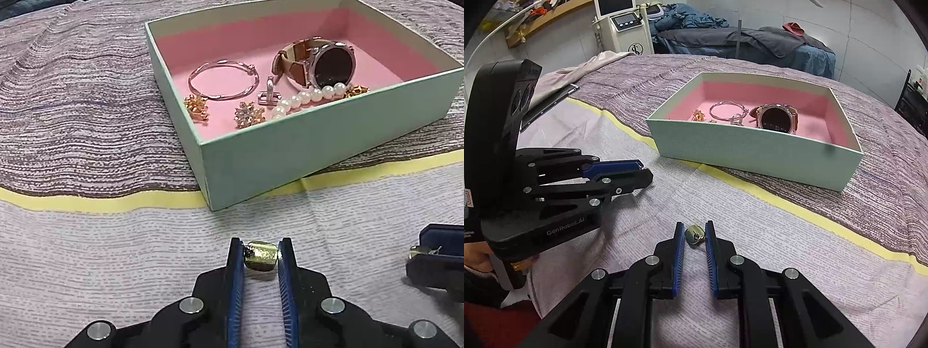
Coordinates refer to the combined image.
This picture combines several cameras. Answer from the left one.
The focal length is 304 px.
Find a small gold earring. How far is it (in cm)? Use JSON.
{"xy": [262, 258], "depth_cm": 12.3}
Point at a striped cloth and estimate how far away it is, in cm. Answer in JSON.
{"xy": [13, 107], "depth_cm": 18.6}
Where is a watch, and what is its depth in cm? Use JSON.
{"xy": [324, 63], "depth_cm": 20.3}
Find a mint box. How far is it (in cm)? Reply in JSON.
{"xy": [309, 151], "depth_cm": 15.2}
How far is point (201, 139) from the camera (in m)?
0.118
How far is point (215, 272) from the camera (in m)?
0.099
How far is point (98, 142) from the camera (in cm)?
17.6
